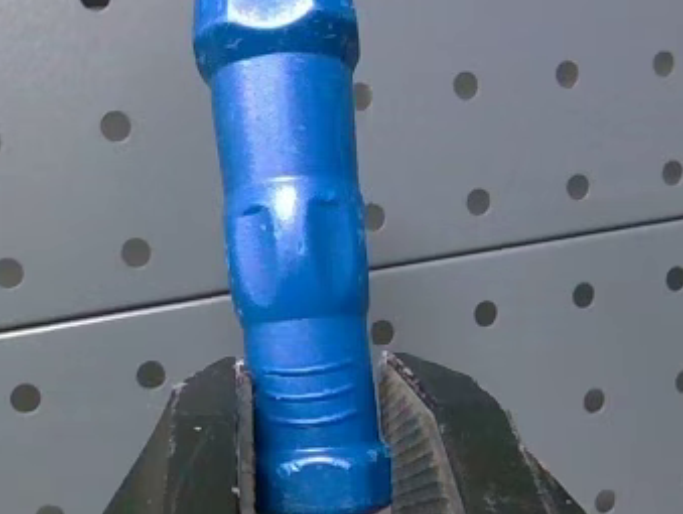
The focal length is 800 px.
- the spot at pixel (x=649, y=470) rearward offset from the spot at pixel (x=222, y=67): 12.5 cm
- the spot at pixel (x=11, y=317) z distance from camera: 17.1 cm
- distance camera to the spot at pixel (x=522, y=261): 21.2 cm
